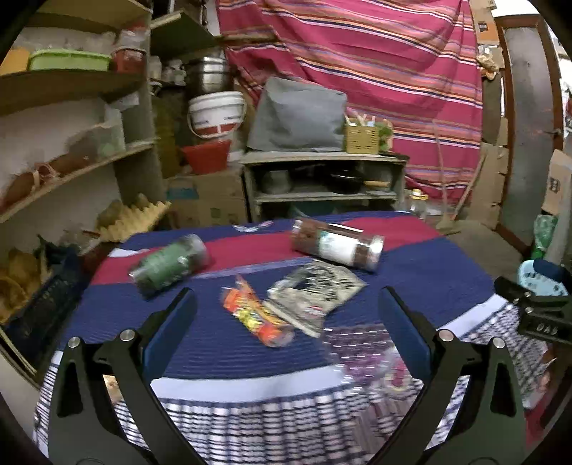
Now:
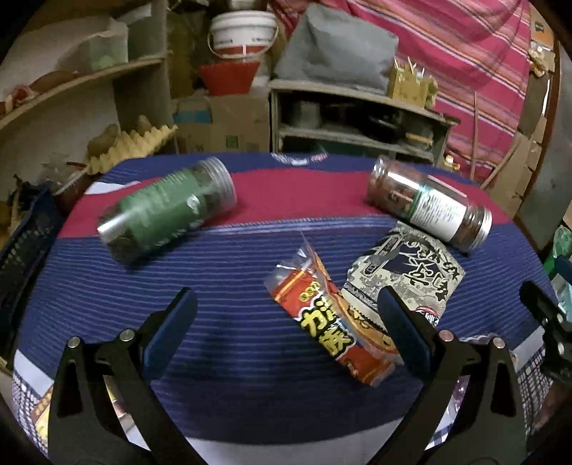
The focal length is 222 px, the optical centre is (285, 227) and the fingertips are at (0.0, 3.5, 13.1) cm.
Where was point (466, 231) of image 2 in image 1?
[361, 256]
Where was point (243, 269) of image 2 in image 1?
[210, 294]
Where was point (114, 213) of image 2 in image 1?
[138, 266]
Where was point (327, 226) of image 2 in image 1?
[263, 268]
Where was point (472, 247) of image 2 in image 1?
[371, 267]
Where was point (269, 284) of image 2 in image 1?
[220, 298]
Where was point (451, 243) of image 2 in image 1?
[356, 267]
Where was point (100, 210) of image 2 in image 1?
[125, 266]
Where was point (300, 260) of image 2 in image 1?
[238, 286]
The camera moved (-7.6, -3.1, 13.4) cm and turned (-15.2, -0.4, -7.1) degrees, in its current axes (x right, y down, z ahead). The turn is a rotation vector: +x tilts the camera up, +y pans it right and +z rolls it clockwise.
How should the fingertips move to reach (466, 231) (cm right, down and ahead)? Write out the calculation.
Match in image 1: (361, 256)
Lens distortion: too large to triangulate
Estimated depth ≈ 16.7 cm
Right of the camera ≈ 18.1 cm
Down from the camera ≈ 0.3 cm
Offset = (right, down, depth) - fingertips = (18.1, 0.3, 16.7) - (0.0, 3.5, 13.1) = (18.1, -3.2, 3.6) cm
Would closing now pinch that exact spot? no
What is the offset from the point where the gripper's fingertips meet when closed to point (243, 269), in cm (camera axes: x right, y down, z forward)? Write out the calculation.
Match in image 1: (210, 294)
Lens distortion: too large to triangulate
Estimated depth ≈ 17.4 cm
Right of the camera = (x - centre x) × depth / focal length = (243 - 285) × 17.4 / 222 = -3.3 cm
Down from the camera = (y - centre y) × depth / focal length = (269 - 227) × 17.4 / 222 = 3.3 cm
Offset = (right, down, depth) - fingertips = (-3.3, 3.3, 17.4) - (0.0, 3.5, 13.1) = (-3.3, -0.2, 4.3) cm
Would closing now pinch that exact spot? no
